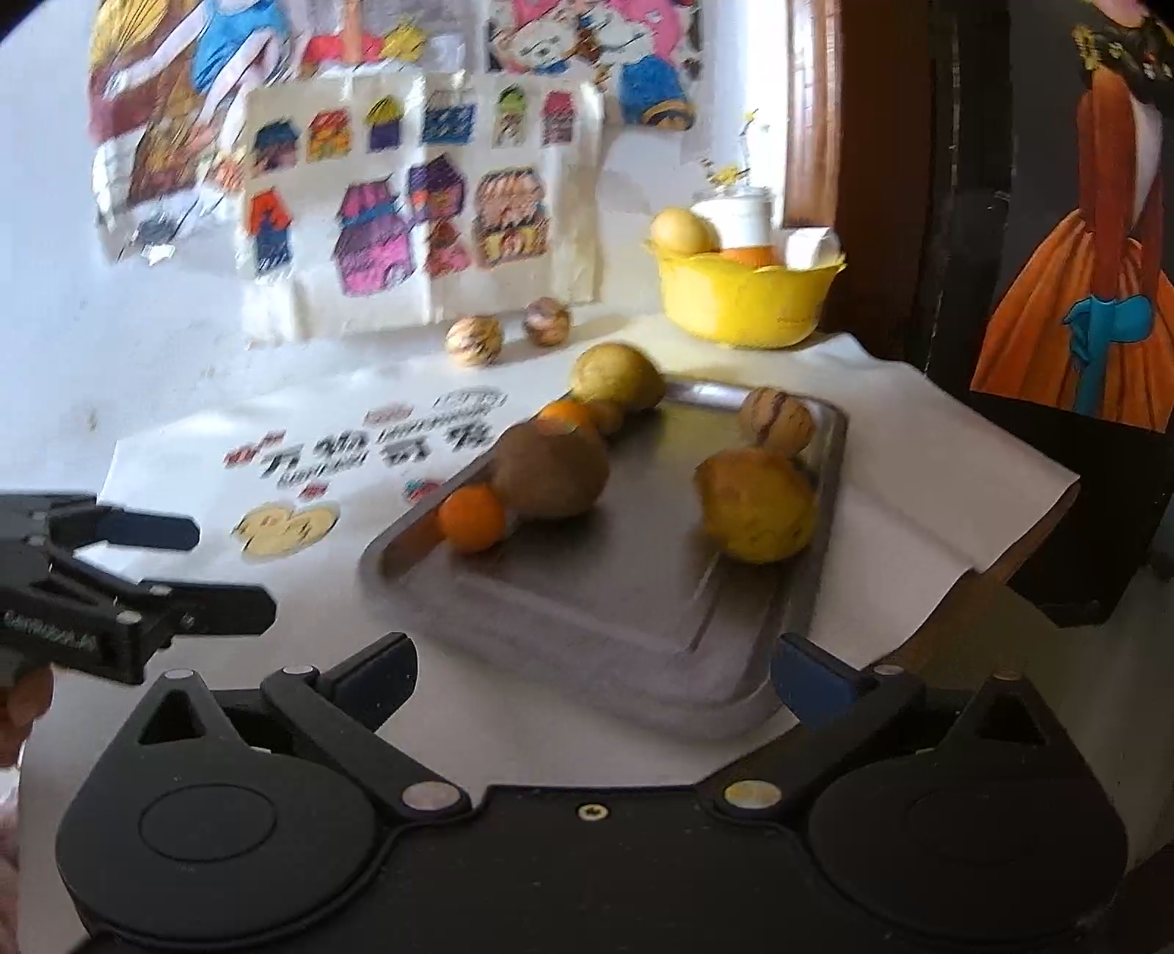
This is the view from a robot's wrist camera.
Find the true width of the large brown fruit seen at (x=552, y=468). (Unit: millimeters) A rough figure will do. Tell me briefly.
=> Around 61 millimeters, I'd say.
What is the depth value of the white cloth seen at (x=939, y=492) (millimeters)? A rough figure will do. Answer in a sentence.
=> The white cloth seen at (x=939, y=492) sits about 320 millimeters away.
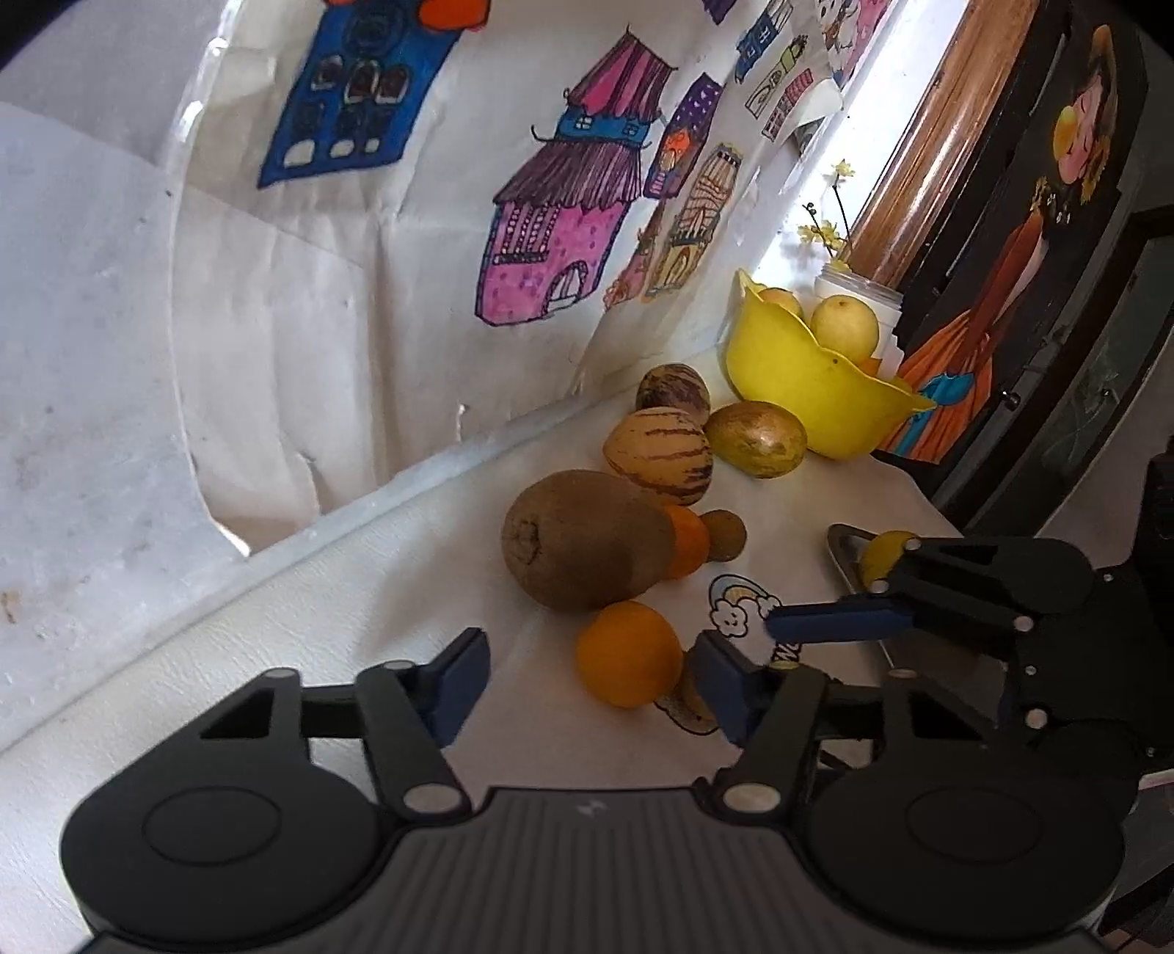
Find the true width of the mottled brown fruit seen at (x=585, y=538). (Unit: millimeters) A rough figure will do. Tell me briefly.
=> Around 59 millimeters, I'd say.
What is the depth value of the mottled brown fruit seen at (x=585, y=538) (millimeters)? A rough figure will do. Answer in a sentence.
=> The mottled brown fruit seen at (x=585, y=538) sits about 169 millimeters away.
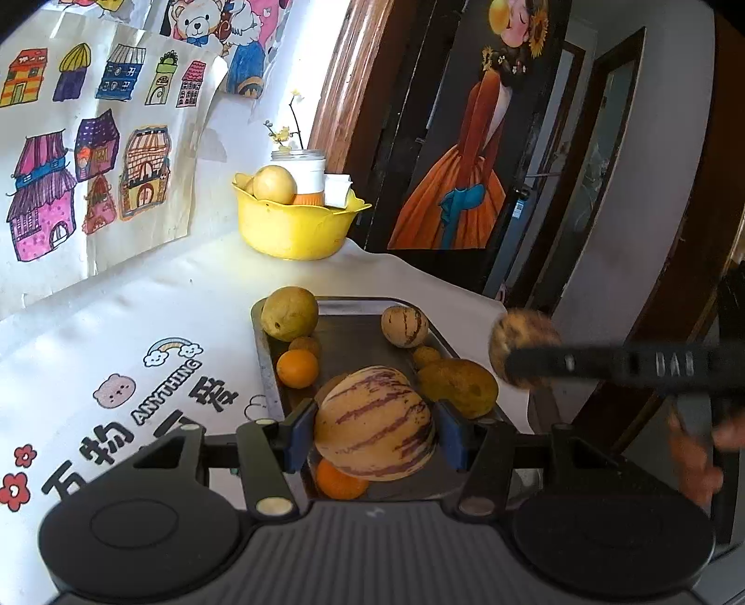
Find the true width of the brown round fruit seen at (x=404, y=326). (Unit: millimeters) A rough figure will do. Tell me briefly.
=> Around 51 millimeters, I'd say.
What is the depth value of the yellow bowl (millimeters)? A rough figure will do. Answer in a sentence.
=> The yellow bowl sits about 444 millimeters away.
